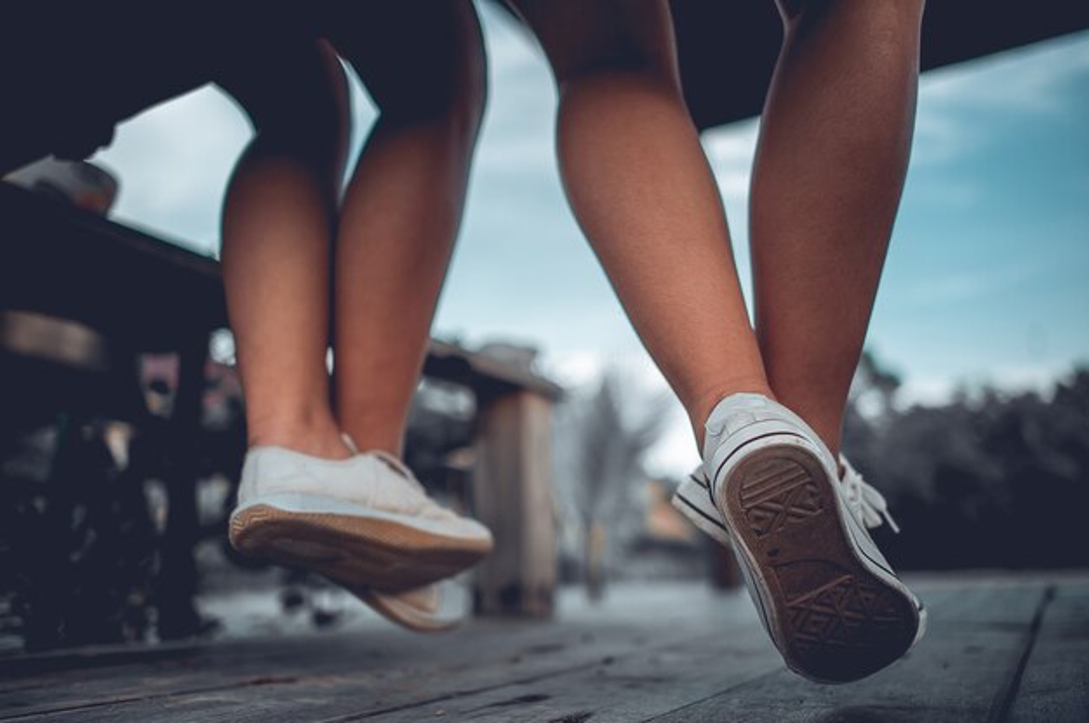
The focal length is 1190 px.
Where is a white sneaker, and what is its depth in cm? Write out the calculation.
Pixel: (801, 541)
Edge pixels: (717, 405), (877, 669)
Apparent span = √((877 − 717)² + (669 − 405)²) = 309 px
Physical span ≈ 24.0 cm
Distance = focal length × physical span / apparent span = 1190 × 24.0 / 309 = 92.4 cm
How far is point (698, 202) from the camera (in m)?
1.026
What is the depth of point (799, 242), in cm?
101.3
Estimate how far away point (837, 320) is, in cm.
100.3
